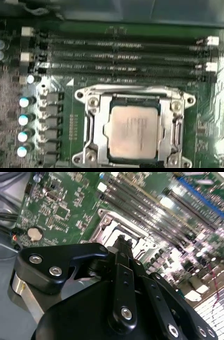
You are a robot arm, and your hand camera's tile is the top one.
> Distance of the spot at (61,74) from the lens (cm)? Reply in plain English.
Roughly 21.6cm.
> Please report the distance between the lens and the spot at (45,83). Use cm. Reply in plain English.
Maybe 21.7cm.
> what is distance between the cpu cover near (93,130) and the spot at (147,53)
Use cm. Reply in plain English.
Roughly 7.9cm.
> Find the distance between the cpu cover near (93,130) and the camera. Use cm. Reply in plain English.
The camera is 21.1cm from the cpu cover near (93,130).
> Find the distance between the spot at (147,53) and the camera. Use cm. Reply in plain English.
Close to 20.8cm.
